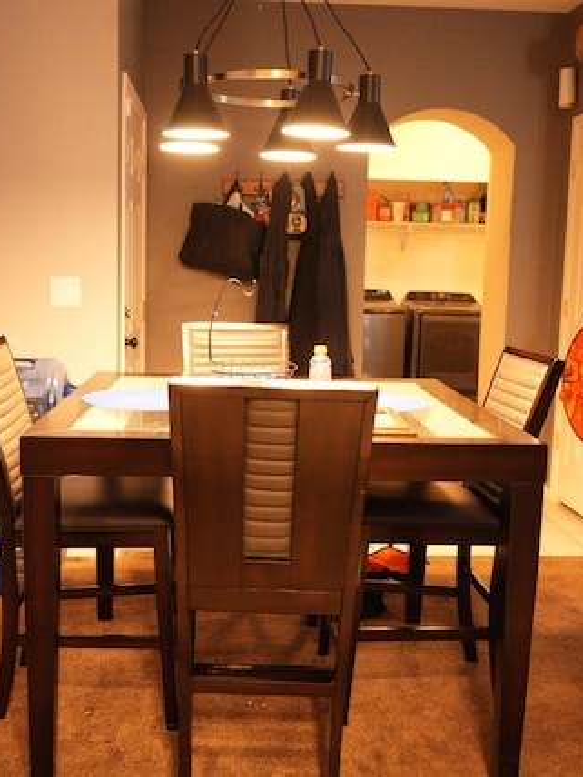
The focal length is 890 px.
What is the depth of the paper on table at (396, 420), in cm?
222.9
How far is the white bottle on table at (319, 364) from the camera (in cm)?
267.6
